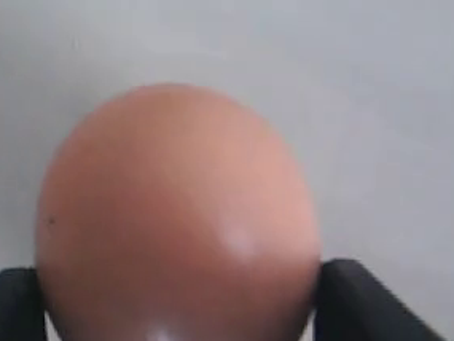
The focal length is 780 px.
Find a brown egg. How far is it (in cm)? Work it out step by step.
Location: (179, 233)
Endpoints: (37, 248), (319, 248)
Span in pixels = 319 - 37 = 282 px
Real span: about 4.0 cm
Depth = focal length * real span / span in pixels = 780 * 4.0 / 282 = 11.1 cm
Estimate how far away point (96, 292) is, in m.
0.104
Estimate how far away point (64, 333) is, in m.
0.110
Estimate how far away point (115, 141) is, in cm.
10.9
